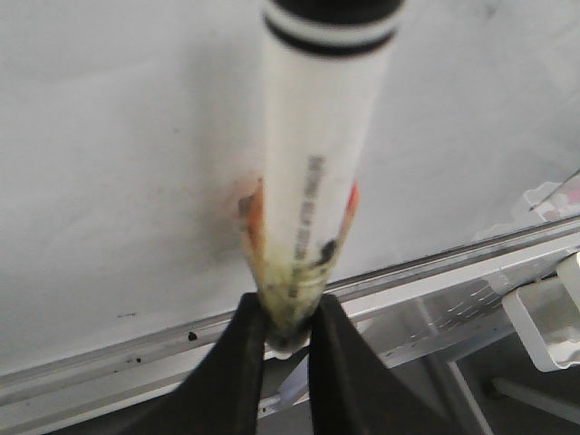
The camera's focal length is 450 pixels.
Prompt: What's the depth to the point at (x=213, y=94)? Roughly is fine.
Response: approx. 74 millimeters

Prompt: how far away is the point at (x=68, y=22) from the point at (x=379, y=421)
Roughly is fine.
Response: approx. 67 millimeters

Prompt: what depth is the point at (x=379, y=421) at
Roughly is fine.
Response: approx. 64 millimeters

Prompt: Which has the larger depth value, the point at (x=68, y=22) or the point at (x=455, y=131)?
Response: the point at (x=455, y=131)

Prompt: The point at (x=213, y=94) from the point at (x=455, y=131), distance? Roughly is fine.
Response: approx. 69 millimeters

Prompt: Which lies at a shorter distance from the camera: the point at (x=135, y=79) or the point at (x=4, y=305)?
Response: the point at (x=135, y=79)

